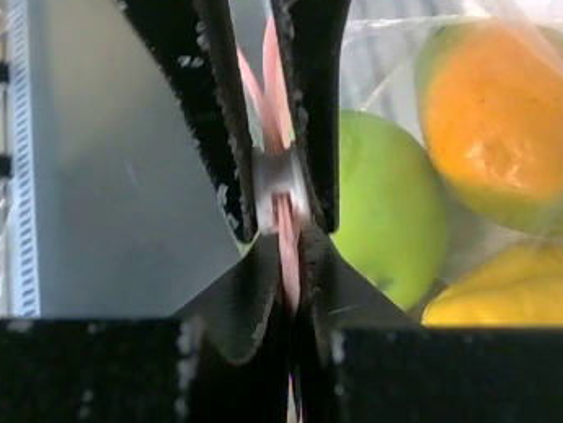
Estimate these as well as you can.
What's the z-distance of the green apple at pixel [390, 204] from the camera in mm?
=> 235
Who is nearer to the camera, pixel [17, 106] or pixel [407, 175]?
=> pixel [407, 175]
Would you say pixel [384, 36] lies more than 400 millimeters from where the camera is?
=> yes
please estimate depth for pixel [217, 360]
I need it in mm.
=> 42
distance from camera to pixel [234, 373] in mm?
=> 44
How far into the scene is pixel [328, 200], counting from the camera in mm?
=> 127
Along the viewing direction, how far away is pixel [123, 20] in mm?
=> 660
